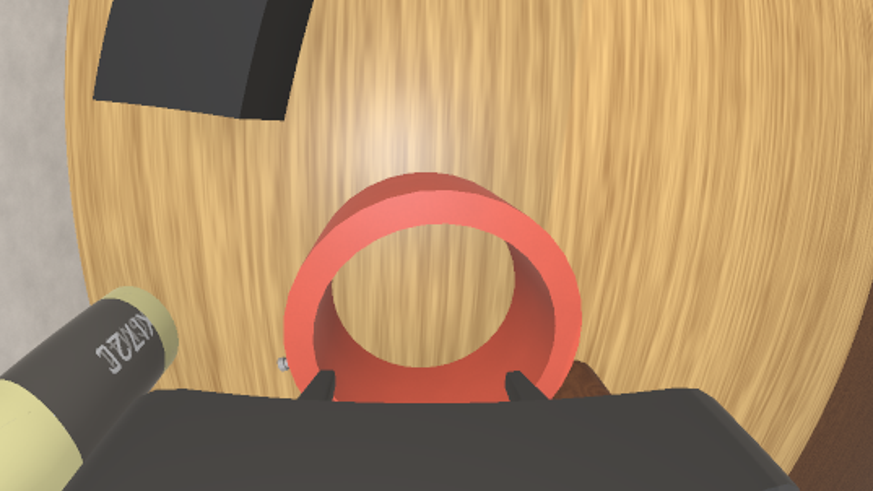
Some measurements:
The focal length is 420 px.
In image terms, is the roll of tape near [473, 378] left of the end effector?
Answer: No
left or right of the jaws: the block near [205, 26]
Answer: Left
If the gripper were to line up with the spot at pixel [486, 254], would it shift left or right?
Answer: Right
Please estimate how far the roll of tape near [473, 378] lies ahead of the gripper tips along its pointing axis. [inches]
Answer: 1.3 in
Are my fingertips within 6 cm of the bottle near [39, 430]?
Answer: No
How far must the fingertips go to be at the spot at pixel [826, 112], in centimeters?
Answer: 27.5 cm
